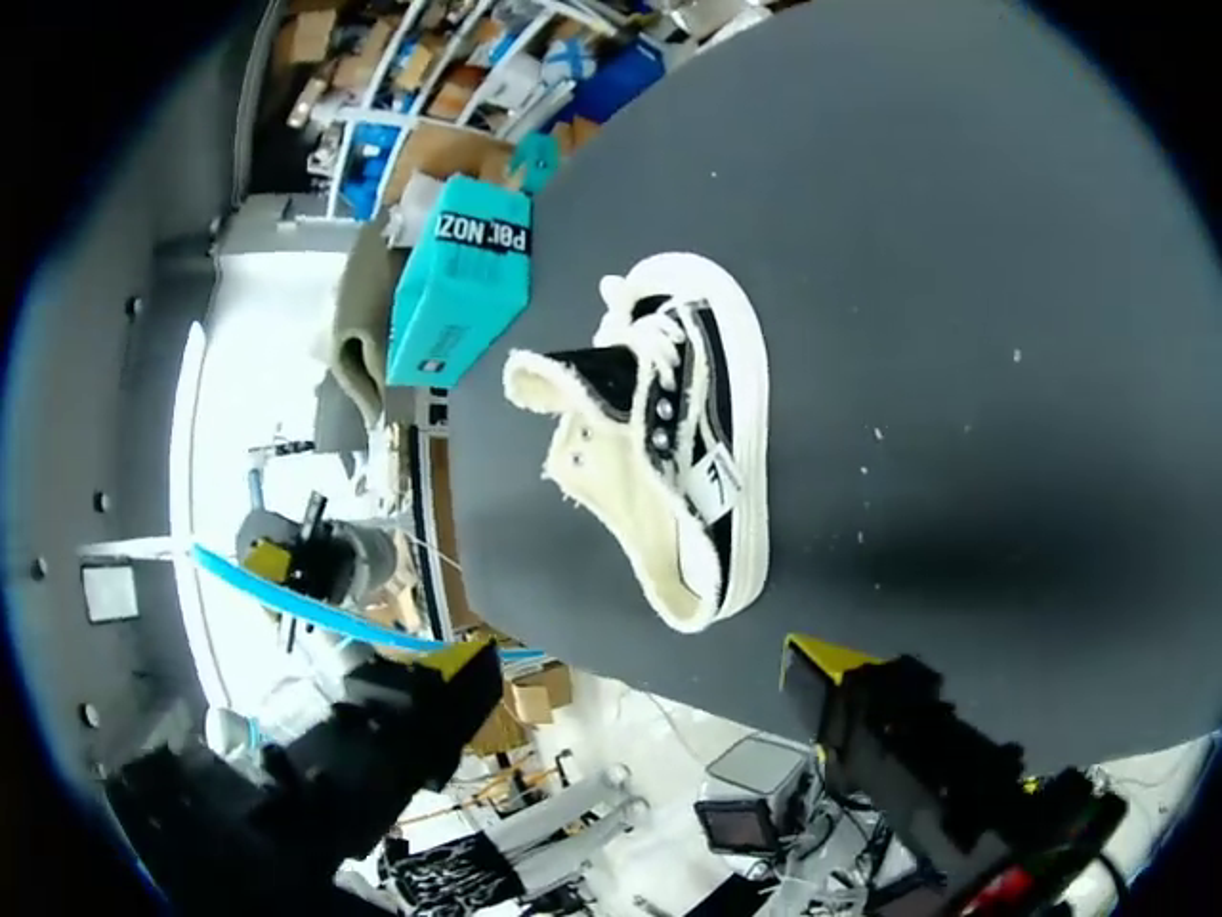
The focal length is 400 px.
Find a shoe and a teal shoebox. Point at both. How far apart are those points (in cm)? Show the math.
Shoe: at (659, 440), depth ≈ 20.4 cm
Teal shoebox: at (464, 285), depth ≈ 42.5 cm
Gap across the image ≈ 32.5 cm
Depth gap = 42.5 - 20.4 = 22.1 cm
Distance = √(gap across the image² + depth gap²) = √(32.5² + 22.1²) = 39.3 cm
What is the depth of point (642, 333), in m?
0.220
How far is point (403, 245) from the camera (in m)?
1.529
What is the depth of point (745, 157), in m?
0.233
